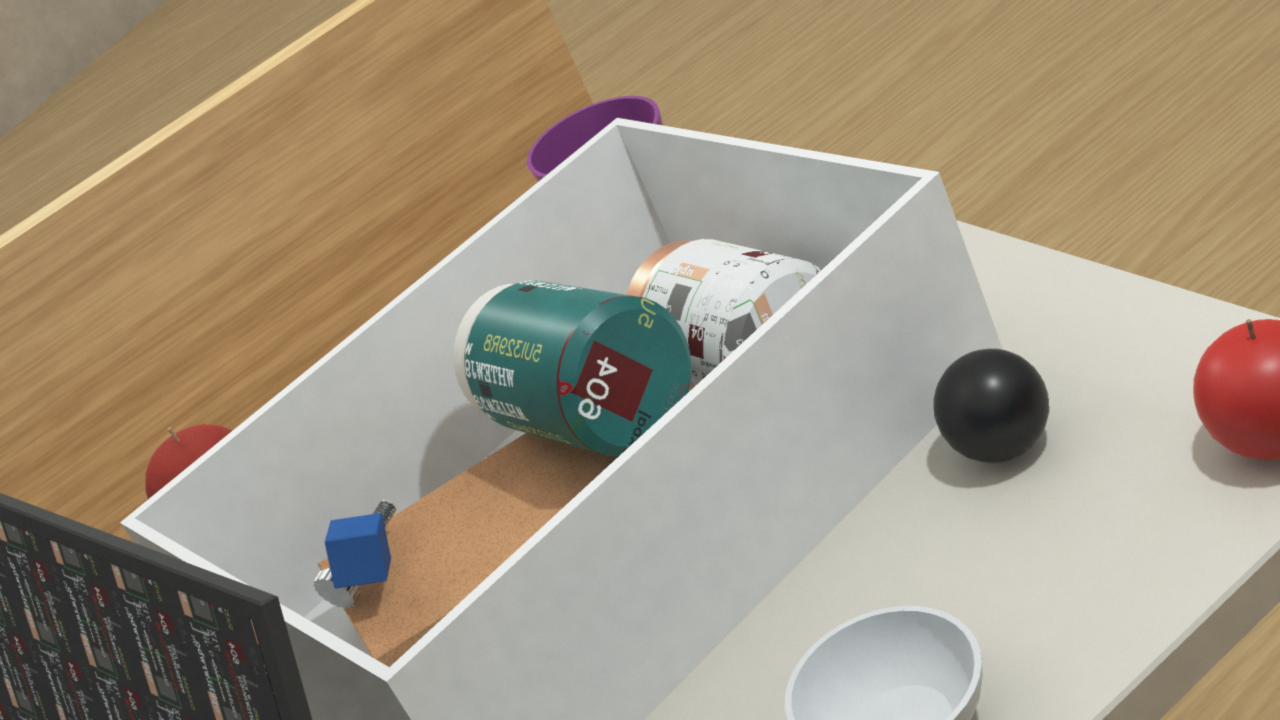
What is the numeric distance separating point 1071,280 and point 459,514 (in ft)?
1.177

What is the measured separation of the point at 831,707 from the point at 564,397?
20.6cm

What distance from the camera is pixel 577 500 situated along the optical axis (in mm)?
885

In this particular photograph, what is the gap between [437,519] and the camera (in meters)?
1.050

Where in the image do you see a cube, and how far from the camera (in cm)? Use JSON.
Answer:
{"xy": [358, 550], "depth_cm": 98.0}

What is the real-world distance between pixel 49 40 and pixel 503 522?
3625 millimetres

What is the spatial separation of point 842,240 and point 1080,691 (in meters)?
0.326

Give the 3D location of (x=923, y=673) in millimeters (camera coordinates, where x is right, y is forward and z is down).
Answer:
(126, 877, 140)

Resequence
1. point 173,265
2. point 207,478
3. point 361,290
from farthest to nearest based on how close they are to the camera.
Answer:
point 361,290 → point 173,265 → point 207,478

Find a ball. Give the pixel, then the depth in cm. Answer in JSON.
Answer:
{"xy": [991, 405], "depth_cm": 94.8}

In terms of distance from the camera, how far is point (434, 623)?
3.216 ft

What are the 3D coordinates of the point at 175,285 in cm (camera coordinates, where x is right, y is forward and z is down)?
(-32.3, 136.9, -5.2)

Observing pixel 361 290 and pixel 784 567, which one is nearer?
pixel 784 567

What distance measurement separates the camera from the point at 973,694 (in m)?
0.821

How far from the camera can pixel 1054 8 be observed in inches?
112.86

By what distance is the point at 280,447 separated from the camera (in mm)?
1074

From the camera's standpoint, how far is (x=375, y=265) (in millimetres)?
1453

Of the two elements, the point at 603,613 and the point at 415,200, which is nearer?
the point at 603,613

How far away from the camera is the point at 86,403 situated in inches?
53.37
